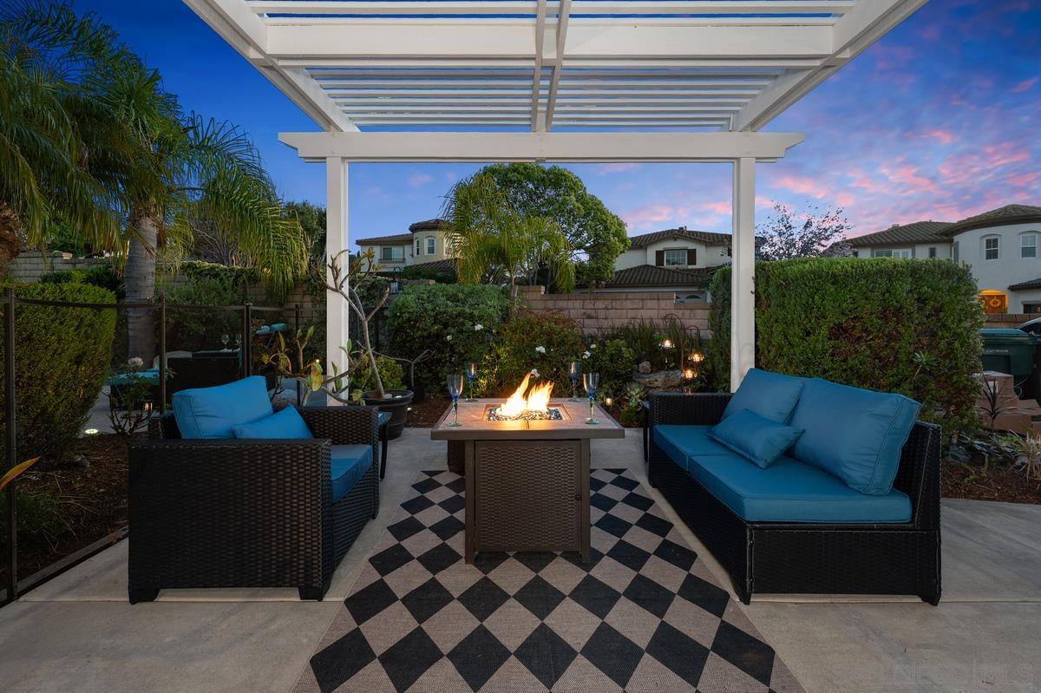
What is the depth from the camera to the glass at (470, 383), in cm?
248.2
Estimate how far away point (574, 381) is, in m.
2.470
